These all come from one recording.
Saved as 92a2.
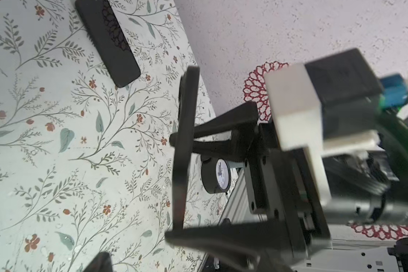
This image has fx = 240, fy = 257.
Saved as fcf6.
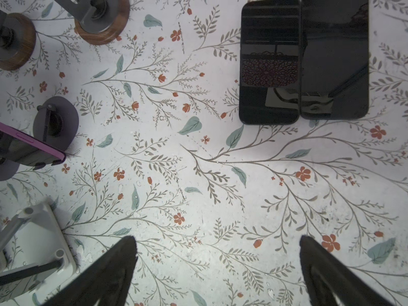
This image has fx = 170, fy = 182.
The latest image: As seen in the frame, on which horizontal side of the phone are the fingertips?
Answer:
left
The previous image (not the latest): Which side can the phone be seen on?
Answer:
left
